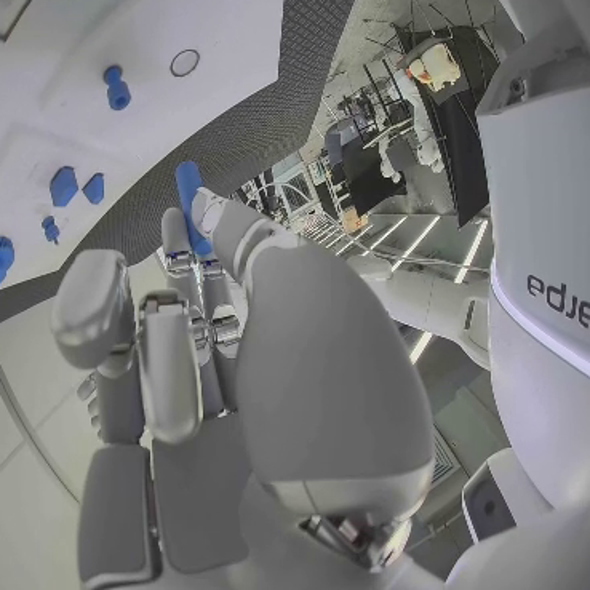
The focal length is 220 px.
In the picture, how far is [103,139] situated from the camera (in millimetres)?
102

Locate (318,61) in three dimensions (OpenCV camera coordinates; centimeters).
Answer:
(3.7, -22.0, 19.7)

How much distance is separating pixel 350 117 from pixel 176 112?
2.017m

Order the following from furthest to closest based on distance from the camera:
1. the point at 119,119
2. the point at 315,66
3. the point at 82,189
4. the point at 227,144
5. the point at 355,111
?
the point at 355,111 > the point at 227,144 > the point at 315,66 > the point at 82,189 > the point at 119,119

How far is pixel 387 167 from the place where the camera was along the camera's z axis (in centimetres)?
198.7

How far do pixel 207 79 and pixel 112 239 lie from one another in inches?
11.05

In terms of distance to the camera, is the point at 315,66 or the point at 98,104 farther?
the point at 315,66

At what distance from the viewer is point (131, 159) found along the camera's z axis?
149mm

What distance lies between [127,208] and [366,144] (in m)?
2.184

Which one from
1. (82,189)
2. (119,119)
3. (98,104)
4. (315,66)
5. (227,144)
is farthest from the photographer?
(227,144)

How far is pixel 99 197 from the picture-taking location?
0.442ft

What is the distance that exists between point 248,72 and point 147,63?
10.2 cm

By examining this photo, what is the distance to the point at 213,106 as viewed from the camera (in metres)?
0.167

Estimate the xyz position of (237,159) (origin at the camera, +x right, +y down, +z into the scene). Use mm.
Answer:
(-100, -198, 348)

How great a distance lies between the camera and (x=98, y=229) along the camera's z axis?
0.209 meters

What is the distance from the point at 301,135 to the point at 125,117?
16.44 inches

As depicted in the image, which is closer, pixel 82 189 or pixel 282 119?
pixel 82 189

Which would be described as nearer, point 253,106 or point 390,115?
point 253,106

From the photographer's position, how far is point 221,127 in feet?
0.720

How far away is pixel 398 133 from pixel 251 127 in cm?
211.4

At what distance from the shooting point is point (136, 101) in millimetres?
98

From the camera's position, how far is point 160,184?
244mm

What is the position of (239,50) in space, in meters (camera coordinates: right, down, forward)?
(-0.038, -0.153, 0.121)
